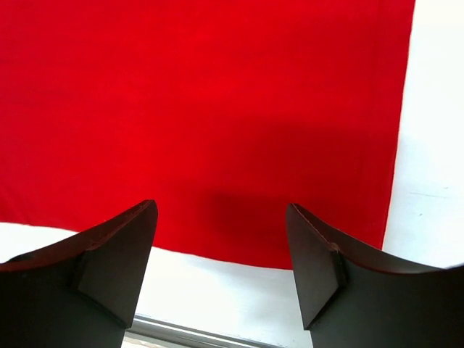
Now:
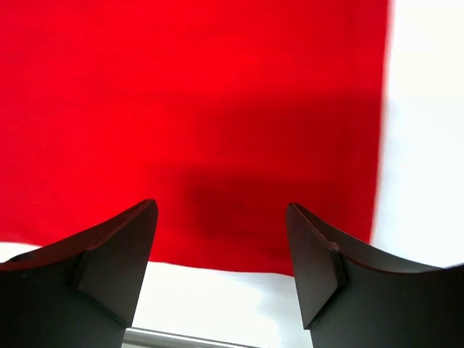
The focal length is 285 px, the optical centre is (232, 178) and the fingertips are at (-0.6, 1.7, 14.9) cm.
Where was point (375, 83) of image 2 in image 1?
[393, 115]
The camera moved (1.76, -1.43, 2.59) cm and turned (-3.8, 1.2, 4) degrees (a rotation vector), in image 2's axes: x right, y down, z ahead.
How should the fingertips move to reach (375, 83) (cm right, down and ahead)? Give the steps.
Match in image 1: (393, 115)
Lens distortion: small
With the camera's turn undone = (393, 115) rotated by (3.8, -1.2, -4) degrees = (383, 85)
Disparity in x = 383 - 375 = 8 px, too small to triangulate
Estimated depth ≈ 14.1 cm
Right of the camera ≈ 7.2 cm
Down from the camera ≈ -4.8 cm
From the fingertips = (right, down, depth) - fingertips = (7.2, -4.8, 14.1) - (-0.6, 1.7, 14.9) = (7.8, -6.5, -0.8) cm
Is that point where the fingertips would close? no
